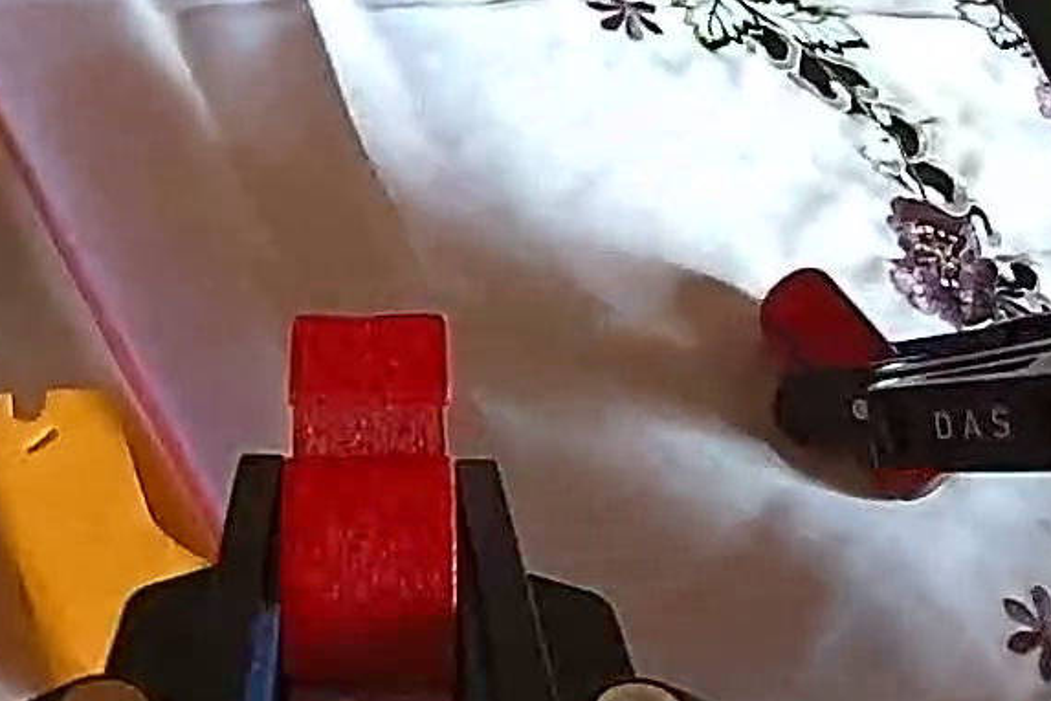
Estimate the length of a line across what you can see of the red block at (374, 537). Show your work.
Real span ≈ 1.6 cm
Endpoints: (279, 537), (459, 537)
Span in the image = 459 − 279 = 180 px
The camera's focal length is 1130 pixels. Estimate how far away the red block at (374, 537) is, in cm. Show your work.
Depth = focal length × real span ÷ span in the image = 1130 × 1.6 ÷ 180 = 10.0 cm
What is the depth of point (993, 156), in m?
0.41
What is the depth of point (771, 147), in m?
0.38
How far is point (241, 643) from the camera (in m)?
0.09
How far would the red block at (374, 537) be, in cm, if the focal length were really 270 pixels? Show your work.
Depth = focal length × real span ÷ span in the image = 270 × 1.6 ÷ 180 = 2.4 cm
